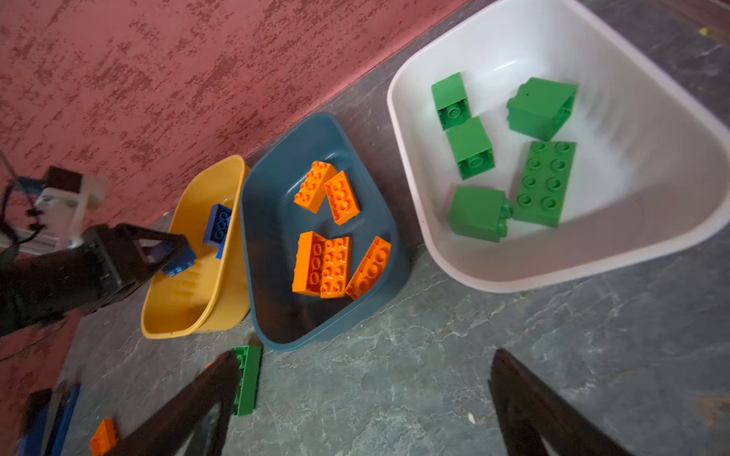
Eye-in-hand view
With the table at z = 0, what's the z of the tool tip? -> about 149 mm
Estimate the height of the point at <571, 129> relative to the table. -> about 0 mm
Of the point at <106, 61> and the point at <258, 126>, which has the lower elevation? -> the point at <258, 126>
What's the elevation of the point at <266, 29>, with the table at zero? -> about 120 mm
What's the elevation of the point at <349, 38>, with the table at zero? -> about 42 mm
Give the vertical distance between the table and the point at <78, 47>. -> about 244 mm
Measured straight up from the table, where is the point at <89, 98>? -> about 206 mm
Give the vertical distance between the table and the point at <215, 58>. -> about 136 mm
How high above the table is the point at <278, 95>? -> about 40 mm
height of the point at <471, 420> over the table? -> about 0 mm
